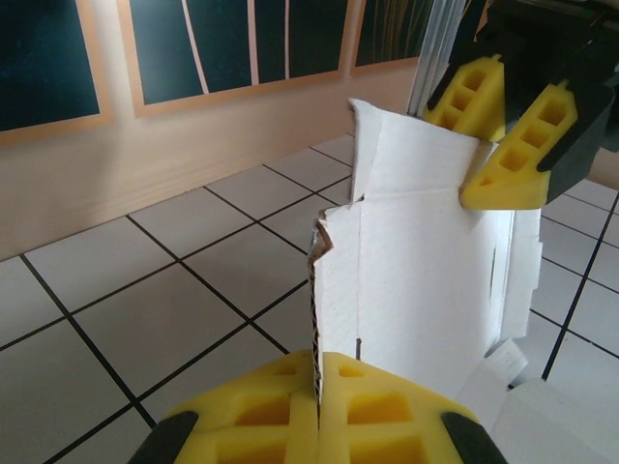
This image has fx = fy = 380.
Tell me if the spot at pixel x=46, y=413 is farther away than the box seen at x=416, y=270.
Answer: yes
From the camera, how far is the spot at pixel x=367, y=78? [inches]
Answer: 24.9 inches, roughly.
Depth-wise, the spot at pixel x=277, y=341 or the spot at pixel x=373, y=61: which comes first?
Answer: That's the spot at pixel x=277, y=341.
Which is nearest the camera out of the spot at pixel x=147, y=134 and the spot at pixel x=396, y=359?
Answer: The spot at pixel x=396, y=359 is in front.
Find the distance between the spot at pixel x=548, y=444 and the camera. [inches]
Answer: The spot at pixel x=548, y=444 sits about 10.0 inches away.
I'm wondering how far the box seen at x=416, y=270 is from the spot at pixel x=396, y=359. [inches]
Answer: 1.4 inches
